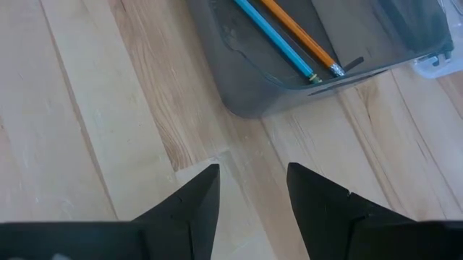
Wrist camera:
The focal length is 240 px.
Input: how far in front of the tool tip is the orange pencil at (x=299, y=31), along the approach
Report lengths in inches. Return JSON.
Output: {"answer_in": 5.5}
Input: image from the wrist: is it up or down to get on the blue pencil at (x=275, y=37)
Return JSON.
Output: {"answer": "up"}
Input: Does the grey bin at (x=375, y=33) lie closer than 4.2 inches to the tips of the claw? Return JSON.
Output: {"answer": false}
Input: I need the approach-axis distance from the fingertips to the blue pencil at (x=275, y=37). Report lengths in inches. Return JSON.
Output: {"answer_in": 5.1}
